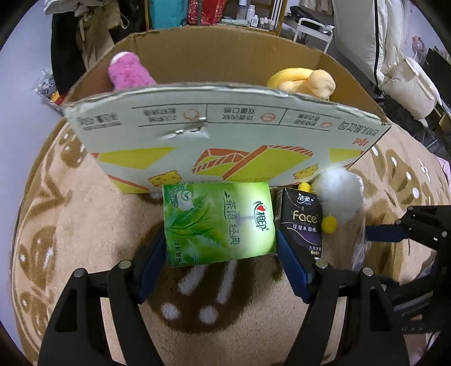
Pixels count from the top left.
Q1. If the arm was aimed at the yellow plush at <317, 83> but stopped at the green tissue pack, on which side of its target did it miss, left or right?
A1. left

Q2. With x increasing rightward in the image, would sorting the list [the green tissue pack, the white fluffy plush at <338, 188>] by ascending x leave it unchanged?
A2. yes

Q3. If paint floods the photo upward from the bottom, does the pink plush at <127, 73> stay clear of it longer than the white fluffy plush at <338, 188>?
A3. yes

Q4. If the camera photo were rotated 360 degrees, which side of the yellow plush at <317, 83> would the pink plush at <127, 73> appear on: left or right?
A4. left

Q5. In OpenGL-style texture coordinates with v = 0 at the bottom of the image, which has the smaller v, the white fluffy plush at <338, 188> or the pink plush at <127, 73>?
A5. the white fluffy plush

